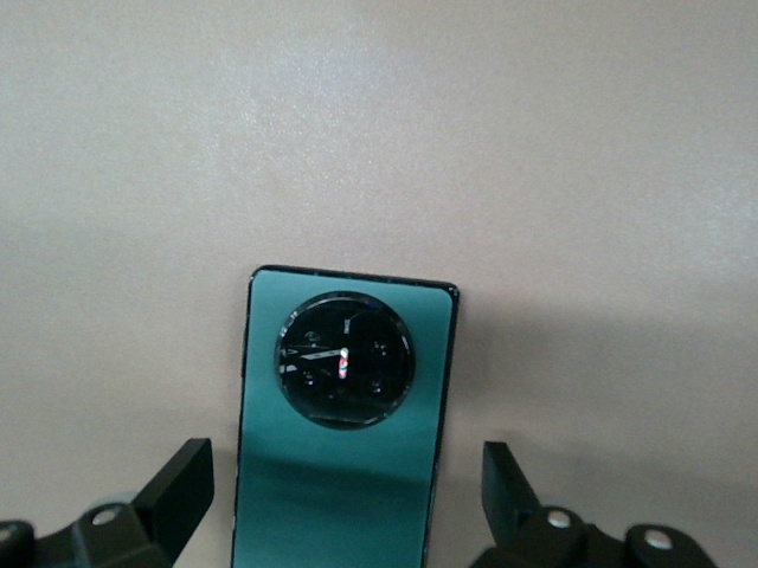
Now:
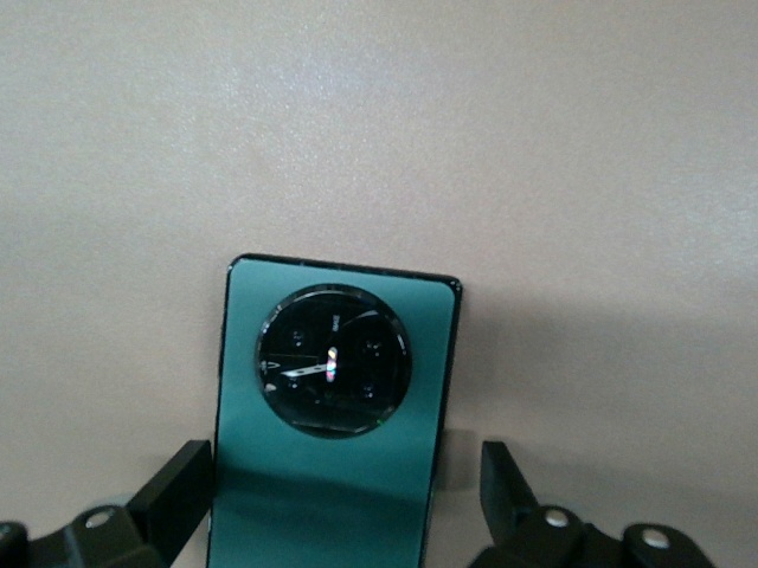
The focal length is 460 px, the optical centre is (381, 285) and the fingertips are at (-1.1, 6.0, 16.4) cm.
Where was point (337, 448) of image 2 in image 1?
[349, 438]
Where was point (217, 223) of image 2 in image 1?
[238, 237]
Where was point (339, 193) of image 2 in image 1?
[347, 209]
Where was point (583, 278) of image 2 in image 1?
[568, 283]
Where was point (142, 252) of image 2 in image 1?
[171, 264]
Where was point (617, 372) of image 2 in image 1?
[602, 367]
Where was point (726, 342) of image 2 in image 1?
[701, 340]
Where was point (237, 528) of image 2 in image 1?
[258, 512]
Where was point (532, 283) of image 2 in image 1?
[523, 288]
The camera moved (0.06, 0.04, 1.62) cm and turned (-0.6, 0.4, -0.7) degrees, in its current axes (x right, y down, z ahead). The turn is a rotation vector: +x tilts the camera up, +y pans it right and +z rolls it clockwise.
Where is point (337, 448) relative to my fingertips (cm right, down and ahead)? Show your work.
Match in image 1: (349, 438)
Lens distortion: small
Without the rotation = (349, 438) rotated by (0.6, -0.4, 0.7) degrees = (344, 432)
Disparity in y = 432 - 448 = -16 px
Pixels from centre = 432 - 285 = 147 px
Depth = (focal length · move down - pixels from centre · move ahead) / disparity = (460 · 0.04 - 147 · 1.62) / (-16) = (18.4 - 238.14) / (-16) = -219.74 / (-16) = 13.7 cm
Right of the camera = (x - centre x) · depth / focal length = (337 - 381) · 13.7 / 460 = -1.3 cm
Down from the camera = (y - centre y) · depth / focal length = (448 - 285) · 13.7 / 460 = 4.9 cm
Offset = (right, down, depth) - fingertips = (-1.3, 4.9, 13.7) - (-1.1, 6.0, 16.4) = (-0.2, -1.1, -2.7) cm
If I closed now, would that point be between the fingertips? maybe
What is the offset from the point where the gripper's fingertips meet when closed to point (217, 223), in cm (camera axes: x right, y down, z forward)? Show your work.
Match in image 1: (238, 237)
Lens distortion: small
Without the rotation = (238, 237) rotated by (0.6, -0.4, 0.7) degrees = (235, 230)
Disparity in x = 235 - 217 = 18 px
Pixels from centre = 235 - 381 = -146 px
Depth = (focal length · move right - pixels from centre · move ahead) / disparity = (460 · 0.06 - (-146) · 1.62) / 18 = (27.6 - (-236.52)) / 18 = 264.12 / 18 = 14.7 cm
Right of the camera = (x - centre x) · depth / focal length = (217 - 381) · 14.7 / 460 = -5.2 cm
Down from the camera = (y - centre y) · depth / focal length = (223 - 285) · 14.7 / 460 = -2.0 cm
Offset = (right, down, depth) - fingertips = (-5.2, -2.0, 14.7) - (-1.1, 6.0, 16.4) = (-4.1, -8.0, -1.7) cm
If I closed now, would that point be between the fingertips? no
